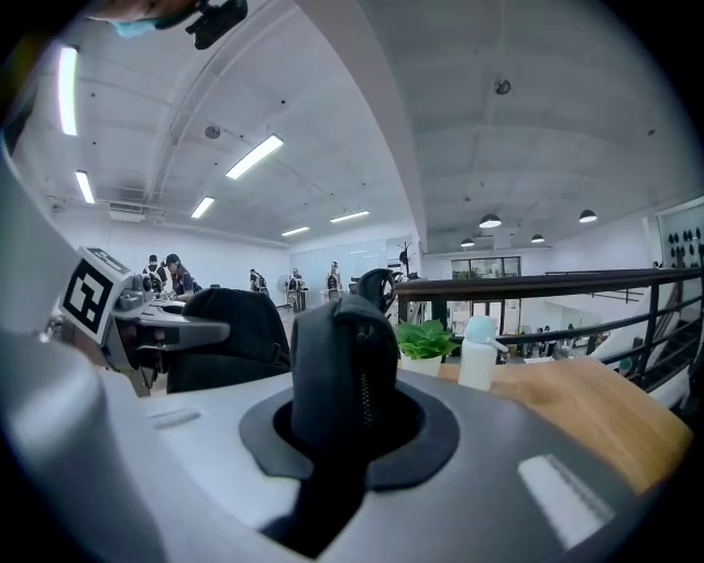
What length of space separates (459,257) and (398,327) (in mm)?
8128

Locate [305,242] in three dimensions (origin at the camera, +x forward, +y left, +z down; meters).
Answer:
(6.111, 1.780, -1.453)

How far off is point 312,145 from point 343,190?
1885 millimetres

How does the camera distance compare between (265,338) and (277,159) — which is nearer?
(265,338)

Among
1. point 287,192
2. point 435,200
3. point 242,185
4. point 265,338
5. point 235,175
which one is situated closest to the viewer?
point 265,338

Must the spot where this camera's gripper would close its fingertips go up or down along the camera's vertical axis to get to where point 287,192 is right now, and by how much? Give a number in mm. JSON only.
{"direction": "up", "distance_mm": 2595}

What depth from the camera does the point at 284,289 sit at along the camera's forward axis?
244.24 inches

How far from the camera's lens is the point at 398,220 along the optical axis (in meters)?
5.299

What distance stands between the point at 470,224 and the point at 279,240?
7788 mm

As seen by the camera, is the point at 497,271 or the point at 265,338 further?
the point at 497,271

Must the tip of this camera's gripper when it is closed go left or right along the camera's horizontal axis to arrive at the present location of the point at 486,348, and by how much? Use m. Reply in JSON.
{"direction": "right", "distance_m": 0.299}

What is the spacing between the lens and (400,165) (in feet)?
4.881

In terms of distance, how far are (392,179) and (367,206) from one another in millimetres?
1528

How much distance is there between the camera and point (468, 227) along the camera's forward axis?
5.886 metres

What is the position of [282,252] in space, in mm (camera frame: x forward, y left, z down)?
(6603, 2923, -1183)

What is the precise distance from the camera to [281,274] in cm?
647.3

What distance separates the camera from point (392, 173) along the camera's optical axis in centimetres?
372.5

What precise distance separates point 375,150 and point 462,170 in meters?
2.307

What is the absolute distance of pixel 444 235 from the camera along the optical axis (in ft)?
21.010

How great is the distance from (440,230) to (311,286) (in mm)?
5749

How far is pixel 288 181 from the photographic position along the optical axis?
383.3 cm

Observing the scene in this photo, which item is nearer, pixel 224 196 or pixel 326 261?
pixel 224 196

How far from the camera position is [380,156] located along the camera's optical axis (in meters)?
3.148

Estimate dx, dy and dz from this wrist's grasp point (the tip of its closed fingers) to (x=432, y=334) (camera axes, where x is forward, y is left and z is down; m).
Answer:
(0.269, -0.206, 0.081)

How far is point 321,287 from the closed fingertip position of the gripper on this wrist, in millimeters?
5900

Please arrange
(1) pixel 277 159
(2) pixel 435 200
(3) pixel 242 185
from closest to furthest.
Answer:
(1) pixel 277 159
(3) pixel 242 185
(2) pixel 435 200

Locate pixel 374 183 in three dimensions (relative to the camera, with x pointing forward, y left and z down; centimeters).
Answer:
(416.1, -61.7, -267.9)
